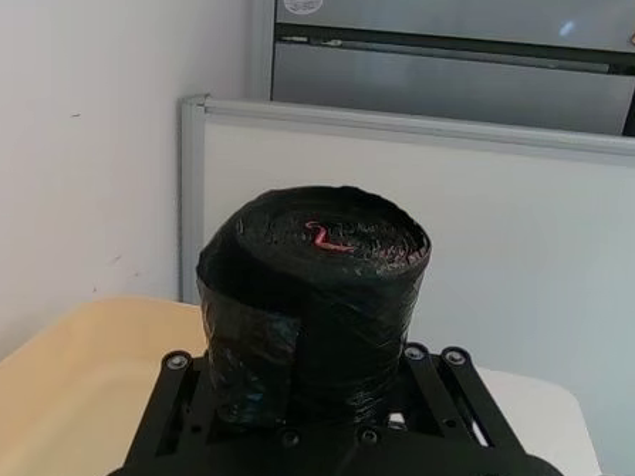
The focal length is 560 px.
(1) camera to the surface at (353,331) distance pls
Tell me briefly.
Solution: 10.8 centimetres or so.
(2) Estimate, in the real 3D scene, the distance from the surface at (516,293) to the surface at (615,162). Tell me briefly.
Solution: Straight line: 19.1 centimetres.
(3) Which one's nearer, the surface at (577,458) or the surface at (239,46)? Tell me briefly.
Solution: The surface at (577,458), by the look of it.
